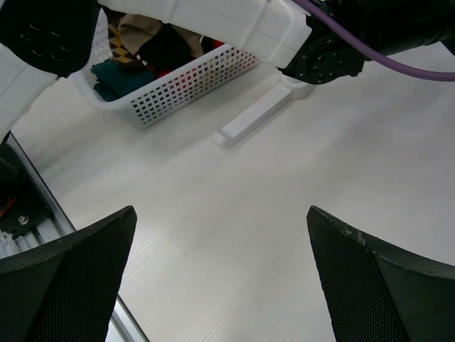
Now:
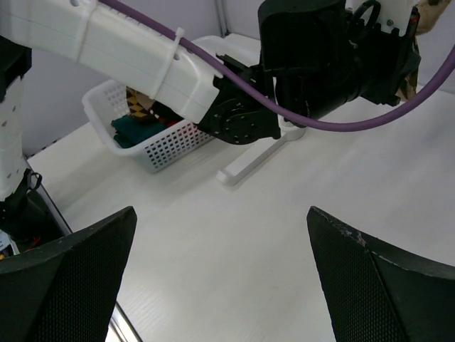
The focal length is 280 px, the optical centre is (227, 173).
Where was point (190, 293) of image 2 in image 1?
[183, 266]
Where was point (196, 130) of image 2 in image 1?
[191, 81]
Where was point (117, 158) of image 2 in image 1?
[99, 112]
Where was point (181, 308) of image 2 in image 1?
[173, 281]
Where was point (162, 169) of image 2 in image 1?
[151, 126]
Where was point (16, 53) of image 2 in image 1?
moved
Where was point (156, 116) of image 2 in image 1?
[144, 63]
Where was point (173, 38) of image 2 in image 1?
moved
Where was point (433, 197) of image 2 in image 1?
[449, 172]
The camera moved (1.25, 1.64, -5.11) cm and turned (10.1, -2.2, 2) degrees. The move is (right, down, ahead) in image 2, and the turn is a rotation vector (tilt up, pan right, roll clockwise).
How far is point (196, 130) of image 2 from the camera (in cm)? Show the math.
Same point in image 1: (191, 81)
Lens distortion: small
Corrected for the turn = (191, 81) rotated by (-10.1, 2.2, -2) degrees = (201, 135)
Parallax in x = 201 - 196 = 5 px, too small to triangulate
Depth ~ 51.6 cm
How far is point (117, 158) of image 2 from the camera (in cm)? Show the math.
Same point in image 1: (99, 112)
Lens distortion: small
Corrected for the turn = (99, 112) rotated by (-10.1, 2.2, -2) degrees = (113, 167)
Parallax in y = 167 - 158 = 9 px, too small to triangulate
Depth ~ 60.1 cm
